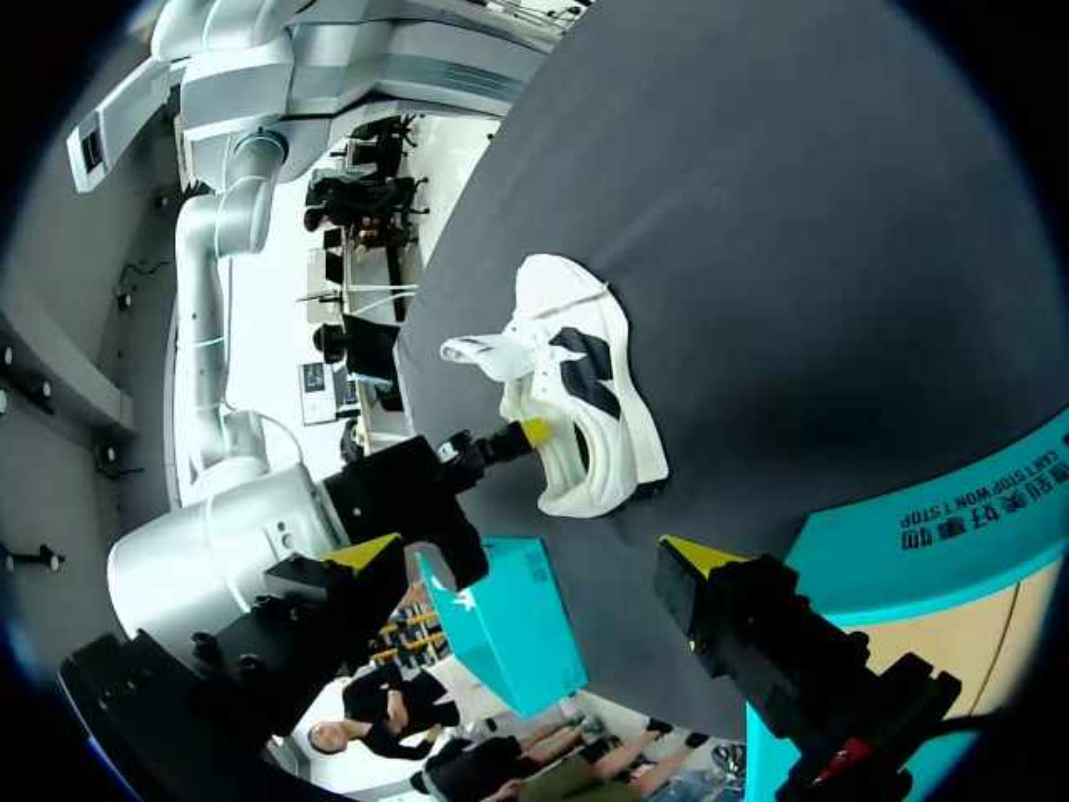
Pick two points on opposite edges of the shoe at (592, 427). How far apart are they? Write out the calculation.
True size ≈ 21.4 cm
Edge pixels: (516, 309), (634, 491)
Size in pixels = sqrt((634 - 516)^2 + (491 - 309)^2) = 217 px
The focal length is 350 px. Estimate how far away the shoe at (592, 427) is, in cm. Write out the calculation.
Depth = focal length * true size / size in pixels = 350 * 21.4 / 217 = 34.5 cm
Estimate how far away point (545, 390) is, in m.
0.312
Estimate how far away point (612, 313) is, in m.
0.335
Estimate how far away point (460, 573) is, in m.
0.217
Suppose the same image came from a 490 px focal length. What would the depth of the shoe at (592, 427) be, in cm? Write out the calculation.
Depth = focal length * true size / size in pixels = 490 * 21.4 / 217 = 48.3 cm
